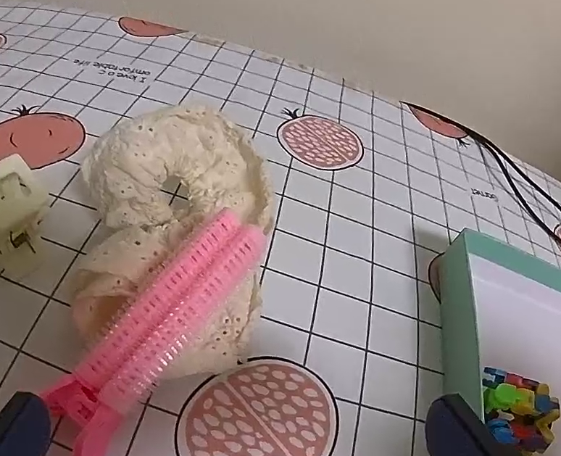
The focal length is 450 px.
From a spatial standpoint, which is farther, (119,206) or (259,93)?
(259,93)

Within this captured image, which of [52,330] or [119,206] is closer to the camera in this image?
[52,330]

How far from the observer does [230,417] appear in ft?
0.546

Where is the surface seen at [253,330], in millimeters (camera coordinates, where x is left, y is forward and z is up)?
(12, 198, -46)

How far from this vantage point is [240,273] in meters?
0.160

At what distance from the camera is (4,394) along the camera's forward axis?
14.2cm

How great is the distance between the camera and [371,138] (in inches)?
13.79

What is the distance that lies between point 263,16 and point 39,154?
0.280 m

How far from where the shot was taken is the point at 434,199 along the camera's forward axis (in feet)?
1.039

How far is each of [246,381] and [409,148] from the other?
25.1 cm

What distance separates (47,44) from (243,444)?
361mm

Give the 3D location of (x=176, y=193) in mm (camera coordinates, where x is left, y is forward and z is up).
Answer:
(50, 211, 17)

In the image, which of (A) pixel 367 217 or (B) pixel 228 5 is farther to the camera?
(B) pixel 228 5

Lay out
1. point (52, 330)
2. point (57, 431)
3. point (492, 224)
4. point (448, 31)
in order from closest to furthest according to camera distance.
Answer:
point (57, 431)
point (52, 330)
point (492, 224)
point (448, 31)

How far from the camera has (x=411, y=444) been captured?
0.180m

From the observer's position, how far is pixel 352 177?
303mm

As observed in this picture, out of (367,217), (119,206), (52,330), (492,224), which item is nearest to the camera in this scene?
(52,330)

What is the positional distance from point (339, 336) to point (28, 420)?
0.155m

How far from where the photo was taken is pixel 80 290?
0.502 feet

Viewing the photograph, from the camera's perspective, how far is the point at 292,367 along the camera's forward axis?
19.1cm

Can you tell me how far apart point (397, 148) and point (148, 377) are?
280 millimetres

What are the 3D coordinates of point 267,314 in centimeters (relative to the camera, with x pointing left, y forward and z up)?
(0.6, 20.7, -4.0)

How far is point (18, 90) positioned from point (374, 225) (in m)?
0.269
